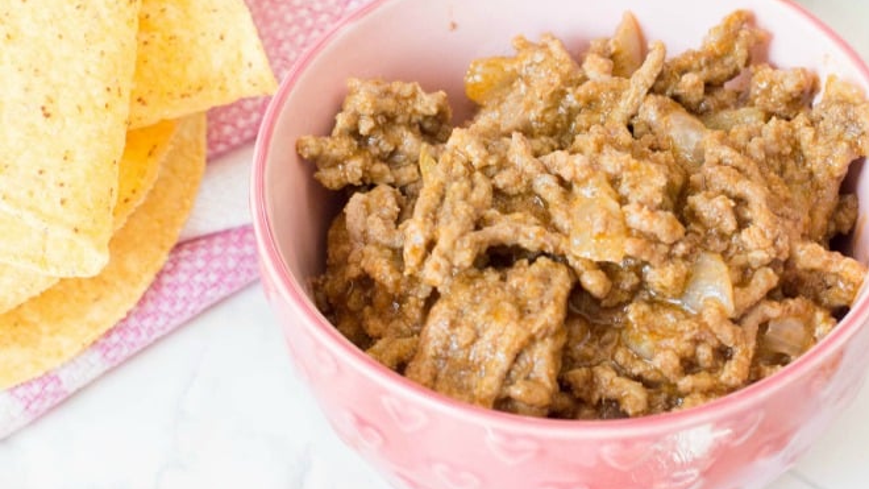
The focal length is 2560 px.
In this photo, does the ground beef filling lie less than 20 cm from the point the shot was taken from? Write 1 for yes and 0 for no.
0
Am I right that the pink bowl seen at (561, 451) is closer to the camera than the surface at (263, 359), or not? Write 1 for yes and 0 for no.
1
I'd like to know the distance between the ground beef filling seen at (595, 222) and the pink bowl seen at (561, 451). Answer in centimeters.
5.2 cm
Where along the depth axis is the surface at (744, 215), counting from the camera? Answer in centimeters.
49.0 cm
